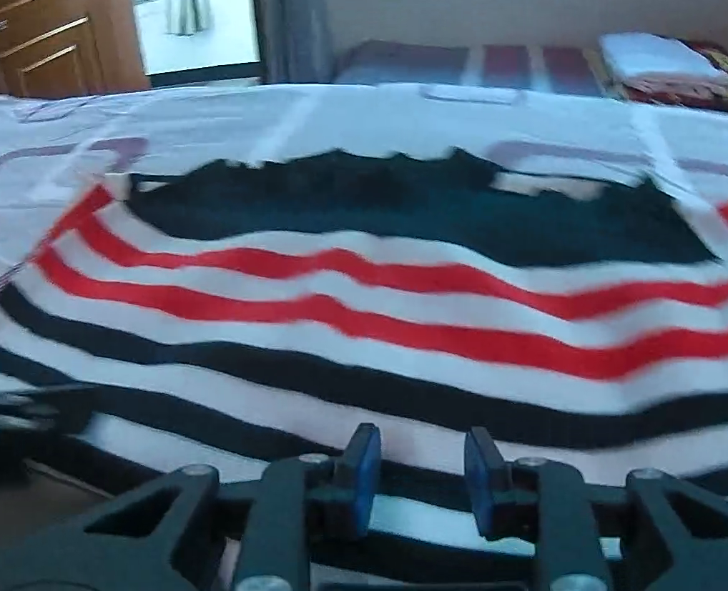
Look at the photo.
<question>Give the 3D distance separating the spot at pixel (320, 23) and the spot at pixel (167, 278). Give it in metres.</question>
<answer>1.80 metres</answer>
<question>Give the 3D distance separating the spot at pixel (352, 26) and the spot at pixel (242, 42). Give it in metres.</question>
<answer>1.81 metres</answer>
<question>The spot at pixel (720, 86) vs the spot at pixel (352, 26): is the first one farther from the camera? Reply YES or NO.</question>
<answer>NO</answer>
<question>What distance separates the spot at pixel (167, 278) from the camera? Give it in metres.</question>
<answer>0.28 metres</answer>
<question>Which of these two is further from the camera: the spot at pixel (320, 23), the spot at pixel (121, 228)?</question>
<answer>the spot at pixel (320, 23)</answer>
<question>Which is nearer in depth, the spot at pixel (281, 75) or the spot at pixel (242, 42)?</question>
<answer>the spot at pixel (281, 75)</answer>
